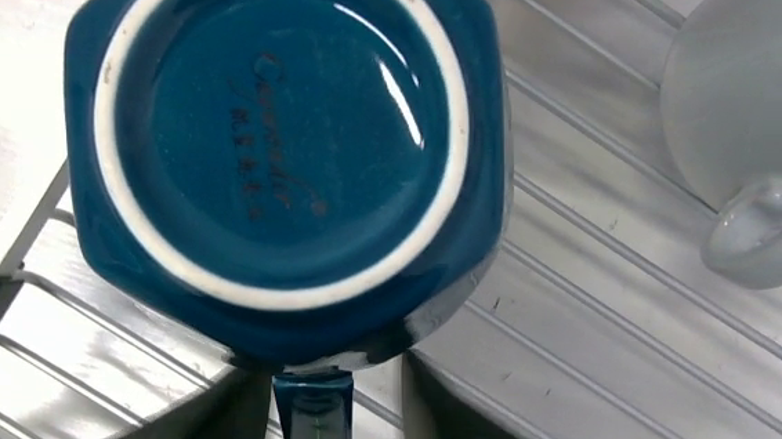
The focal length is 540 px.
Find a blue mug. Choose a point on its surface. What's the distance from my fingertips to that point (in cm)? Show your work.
Where the fingertips would meet: at (334, 361), depth ≈ 14.9 cm
Blue mug: at (281, 126), depth ≈ 7.1 cm
Ahead = object depth - fingertip depth = 7.1 - 14.9 = -7.8 cm
Right of the fingertips ≈ -0.4 cm
Down from the fingertips ≈ -4.1 cm
Straight-line distance = √(ahead² + right² + down²) = √((-7.8)² + (-0.4)² + (-4.1)²) = 8.8 cm
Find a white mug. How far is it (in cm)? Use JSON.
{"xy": [731, 105], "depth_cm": 15.3}
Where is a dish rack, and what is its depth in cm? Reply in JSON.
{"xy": [619, 340], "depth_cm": 23.0}
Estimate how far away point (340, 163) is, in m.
0.072
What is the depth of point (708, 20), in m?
0.165
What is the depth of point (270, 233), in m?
0.071
